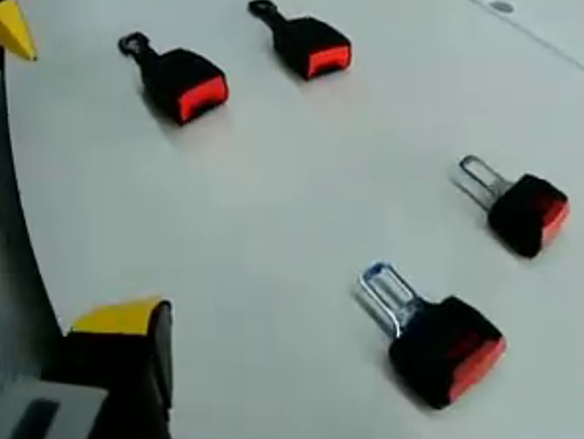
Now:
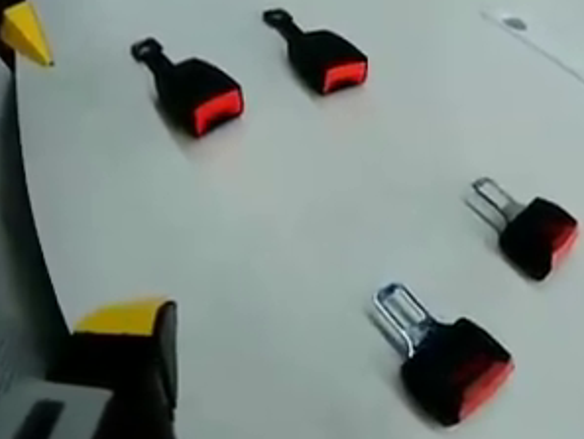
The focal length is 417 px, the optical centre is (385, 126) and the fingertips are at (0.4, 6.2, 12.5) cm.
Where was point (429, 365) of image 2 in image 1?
[418, 345]
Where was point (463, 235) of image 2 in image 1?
[450, 213]
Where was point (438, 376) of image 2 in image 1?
[428, 356]
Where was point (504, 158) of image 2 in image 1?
[492, 136]
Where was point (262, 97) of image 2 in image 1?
[248, 86]
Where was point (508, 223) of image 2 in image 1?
[496, 200]
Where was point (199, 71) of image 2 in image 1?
[184, 60]
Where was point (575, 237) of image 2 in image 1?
[565, 213]
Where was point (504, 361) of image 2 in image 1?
[495, 339]
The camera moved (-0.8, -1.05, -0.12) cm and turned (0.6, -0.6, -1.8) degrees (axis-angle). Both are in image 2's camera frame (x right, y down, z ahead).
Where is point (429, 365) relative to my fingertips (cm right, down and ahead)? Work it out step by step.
Match in image 1: (418, 345)
Lens distortion: too large to triangulate
Depth ~ 19.1 cm
Right of the camera ~ 2.3 cm
Down from the camera ~ 12.4 cm
From the fingertips = (right, down, depth) - fingertips = (2.3, 12.4, 19.1) - (0.4, 6.2, 12.5) = (1.9, 6.2, 6.6) cm
Between the fingers? no
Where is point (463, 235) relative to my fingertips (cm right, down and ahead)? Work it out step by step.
Match in image 1: (450, 213)
Lens distortion: small
Without the rotation = (450, 213) rotated by (-0.6, 0.6, 1.8) degrees = (452, 220)
Shift in y = 220 - 235 = -15 px
Pixels from centre = 220 - 126 = 94 px
Depth = (focal length * move down - pixels from centre * move ahead) / shift = (417 * (-1.05) - 94 * (-0.12)) / (-15) = (-437.85 - (-11.28)) / (-15) = -426.57 / (-15) = 28.4 cm
Right of the camera ~ 5.5 cm
Down from the camera ~ 7.7 cm
From the fingertips = (right, down, depth) - fingertips = (5.5, 7.7, 28.4) - (0.4, 6.2, 12.5) = (5.1, 1.5, 15.9) cm
Between the fingers? no
